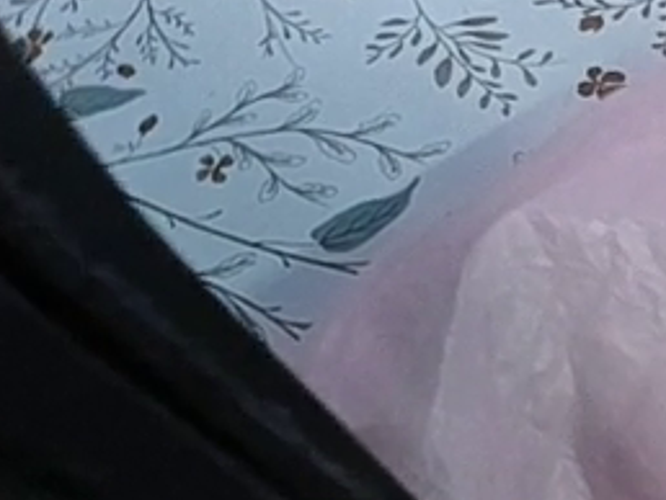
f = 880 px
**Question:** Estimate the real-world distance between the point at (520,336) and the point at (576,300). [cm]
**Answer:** 0.8 cm.

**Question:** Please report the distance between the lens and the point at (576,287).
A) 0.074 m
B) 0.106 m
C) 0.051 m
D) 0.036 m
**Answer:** B)

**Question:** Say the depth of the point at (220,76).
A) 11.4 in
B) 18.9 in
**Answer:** A)

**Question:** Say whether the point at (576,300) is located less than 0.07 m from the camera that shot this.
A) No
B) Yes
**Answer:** A)

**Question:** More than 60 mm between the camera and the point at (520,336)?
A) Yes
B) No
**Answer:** A)

